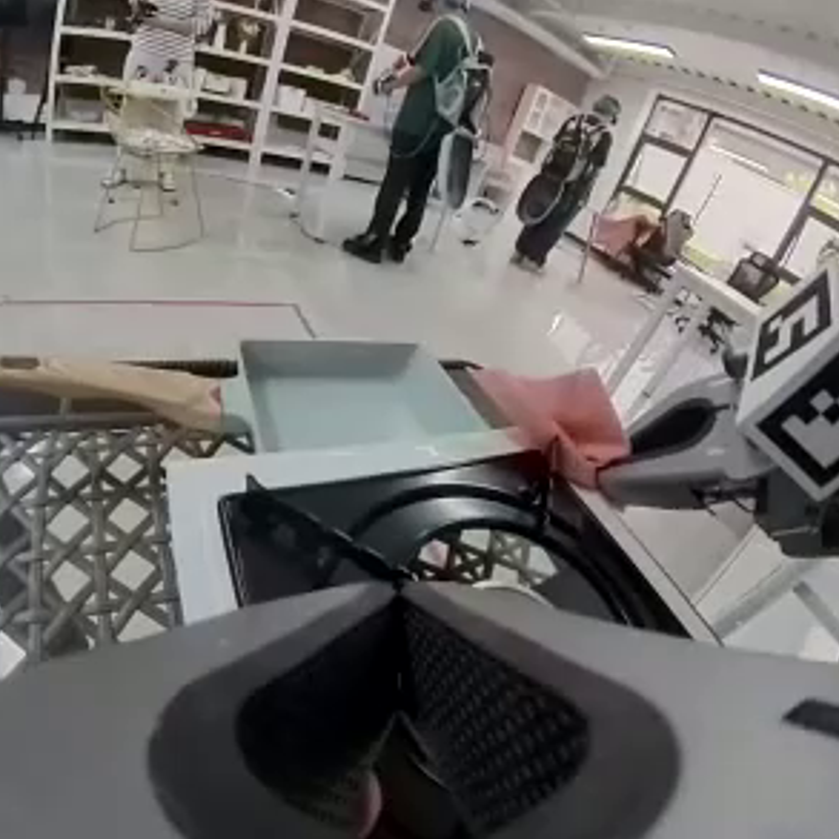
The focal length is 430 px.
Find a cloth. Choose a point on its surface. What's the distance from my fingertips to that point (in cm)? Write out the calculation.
Where the fingertips would meet: at (424, 563), depth ≈ 11.0 cm
Cloth: at (551, 413), depth ≈ 28.6 cm
Forward = object depth - fingertip depth = 28.6 - 11.0 = 17.6 cm
Right of the fingertips ≈ 10.0 cm
Down from the fingertips ≈ -2.0 cm
Straight-line distance = √(forward² + right² + down²) = √(17.6² + 10.0² + (-2.0)²) = 20.3 cm
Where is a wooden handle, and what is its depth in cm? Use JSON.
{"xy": [107, 382], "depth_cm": 25.2}
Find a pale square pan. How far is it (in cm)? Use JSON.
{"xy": [339, 399], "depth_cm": 40.8}
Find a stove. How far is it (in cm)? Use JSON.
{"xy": [339, 476], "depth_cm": 22.2}
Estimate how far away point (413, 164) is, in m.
2.389
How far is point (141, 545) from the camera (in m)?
0.240
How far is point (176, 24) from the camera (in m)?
2.039
